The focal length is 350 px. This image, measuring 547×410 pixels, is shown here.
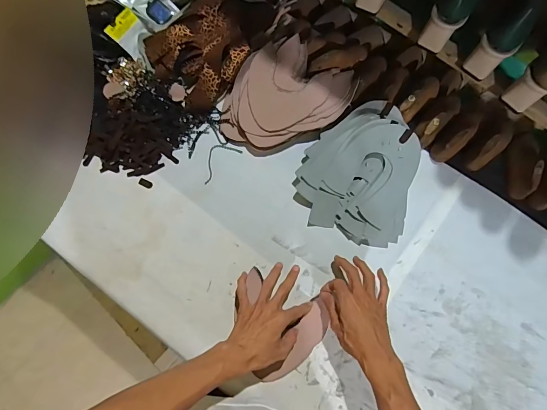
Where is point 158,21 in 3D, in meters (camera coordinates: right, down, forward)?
(-0.247, -0.393, 0.733)

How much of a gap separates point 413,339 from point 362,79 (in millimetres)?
490

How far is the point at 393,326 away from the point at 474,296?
6.13 inches

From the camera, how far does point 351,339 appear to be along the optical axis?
0.49 m

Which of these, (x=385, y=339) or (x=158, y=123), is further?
(x=158, y=123)

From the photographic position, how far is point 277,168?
0.68 meters

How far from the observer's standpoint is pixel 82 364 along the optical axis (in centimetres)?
135.4

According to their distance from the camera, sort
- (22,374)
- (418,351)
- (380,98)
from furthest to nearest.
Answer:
1. (22,374)
2. (380,98)
3. (418,351)

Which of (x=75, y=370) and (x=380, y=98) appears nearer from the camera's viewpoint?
(x=380, y=98)

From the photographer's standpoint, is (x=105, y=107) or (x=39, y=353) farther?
(x=39, y=353)

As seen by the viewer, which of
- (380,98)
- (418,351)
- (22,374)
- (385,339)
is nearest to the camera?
(385,339)

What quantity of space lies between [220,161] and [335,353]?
0.41 m

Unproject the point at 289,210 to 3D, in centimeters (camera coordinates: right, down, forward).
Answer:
(3.0, 1.0, 65.7)

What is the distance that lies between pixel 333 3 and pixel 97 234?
31.35 inches

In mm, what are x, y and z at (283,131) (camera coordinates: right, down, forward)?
(19, -144, 668)

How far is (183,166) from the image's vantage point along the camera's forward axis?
27.25 inches

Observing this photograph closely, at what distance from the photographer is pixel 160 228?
65.5 centimetres

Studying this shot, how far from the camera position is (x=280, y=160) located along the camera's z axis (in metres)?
0.68

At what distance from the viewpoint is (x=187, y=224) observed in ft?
2.16

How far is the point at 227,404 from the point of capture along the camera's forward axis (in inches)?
20.66

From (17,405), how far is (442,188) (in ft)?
5.39

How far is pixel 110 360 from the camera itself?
1350 millimetres

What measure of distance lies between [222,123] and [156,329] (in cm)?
41.0
